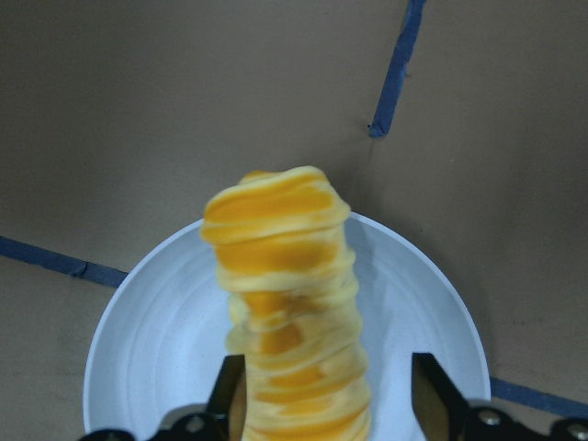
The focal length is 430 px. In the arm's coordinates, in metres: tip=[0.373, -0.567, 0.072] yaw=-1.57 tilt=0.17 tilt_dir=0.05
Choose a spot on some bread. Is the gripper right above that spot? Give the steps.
Bread: pixel (289, 302)
Going straight down, the gripper lands at: (325, 363)
Gap right in the picture ≈ -0.013 m
Gap up in the picture ≈ 0.025 m
Picture right, in the arm's axes = (cos(yaw), sin(yaw)) = (cos(-1.57), sin(-1.57)) = (0.001, -1.000)
Picture up, in the arm's axes = (-sin(yaw), cos(yaw)) = (1.000, 0.001)
Move = gap right * picture right + gap up * picture up = -0.013 * (0.001, -1.000) + 0.025 * (1.000, 0.001) = (0.025, 0.013) m
Target = tip + move = (0.373, -0.567) + (0.025, 0.013) = (0.398, -0.554) m
Length of the move = sqrt(0.025^2 + 0.013^2) = 0.028 m
Lined up (within 0.02 m)? 0.028 >= 0.02, so no
